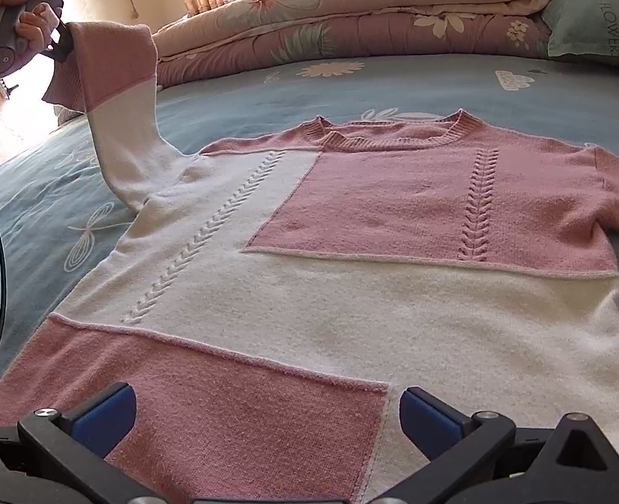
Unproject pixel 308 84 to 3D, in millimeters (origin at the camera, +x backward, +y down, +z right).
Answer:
(-754, -326, 2)

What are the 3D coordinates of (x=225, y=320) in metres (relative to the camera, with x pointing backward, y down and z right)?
(-0.265, 0.045, -0.055)

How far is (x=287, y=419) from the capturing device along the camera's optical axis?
0.652 feet

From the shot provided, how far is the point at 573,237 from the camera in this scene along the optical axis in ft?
0.870

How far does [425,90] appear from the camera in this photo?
0.605 metres

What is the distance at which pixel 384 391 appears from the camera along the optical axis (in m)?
0.200

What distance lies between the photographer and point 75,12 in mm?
1848

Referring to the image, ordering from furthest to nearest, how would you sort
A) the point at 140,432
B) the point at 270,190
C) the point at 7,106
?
1. the point at 7,106
2. the point at 270,190
3. the point at 140,432

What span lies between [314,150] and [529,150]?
9.64 inches

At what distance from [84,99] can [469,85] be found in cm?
56.2

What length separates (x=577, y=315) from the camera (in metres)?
0.214

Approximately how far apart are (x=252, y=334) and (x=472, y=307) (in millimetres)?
137

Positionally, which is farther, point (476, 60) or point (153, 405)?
point (476, 60)

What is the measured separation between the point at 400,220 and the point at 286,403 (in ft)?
0.576

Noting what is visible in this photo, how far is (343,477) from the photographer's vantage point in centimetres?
17.0

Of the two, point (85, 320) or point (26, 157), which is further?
point (26, 157)

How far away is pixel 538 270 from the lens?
0.241 meters

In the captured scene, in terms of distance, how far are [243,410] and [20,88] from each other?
2.157 m

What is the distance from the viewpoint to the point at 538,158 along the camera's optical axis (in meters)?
0.361

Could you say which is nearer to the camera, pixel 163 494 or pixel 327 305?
pixel 163 494

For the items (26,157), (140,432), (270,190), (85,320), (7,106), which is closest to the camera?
(140,432)

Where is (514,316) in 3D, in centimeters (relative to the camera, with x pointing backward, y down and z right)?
(-22.4, 3.6, 12.4)

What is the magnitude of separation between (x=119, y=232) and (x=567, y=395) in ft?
1.406
